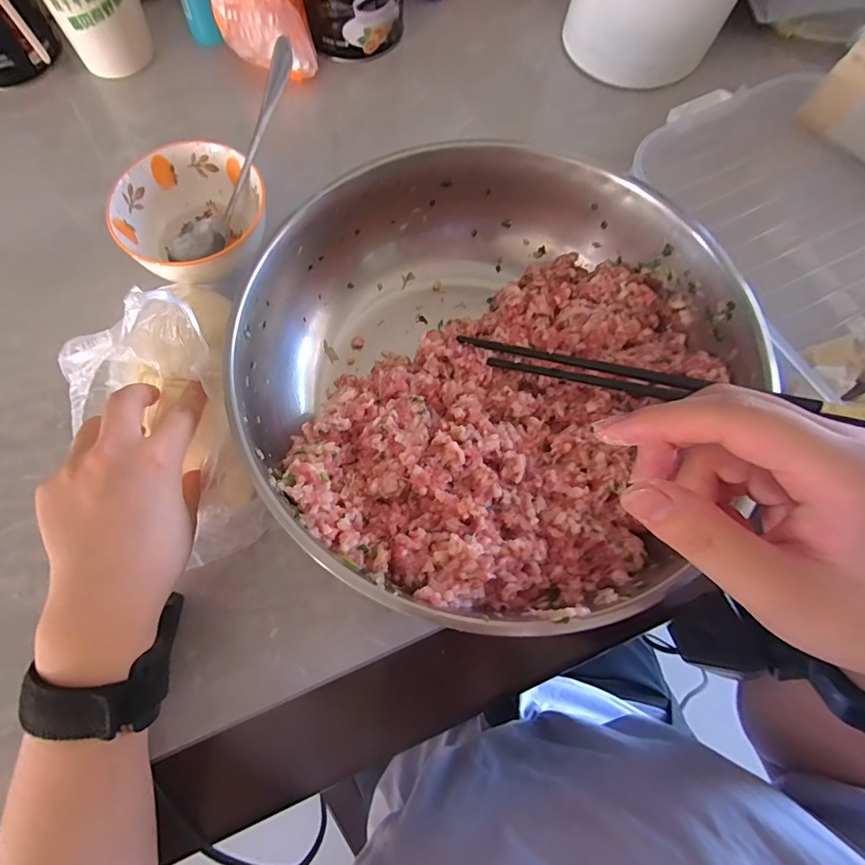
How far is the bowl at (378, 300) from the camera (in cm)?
30.1
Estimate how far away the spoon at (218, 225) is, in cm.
32.8
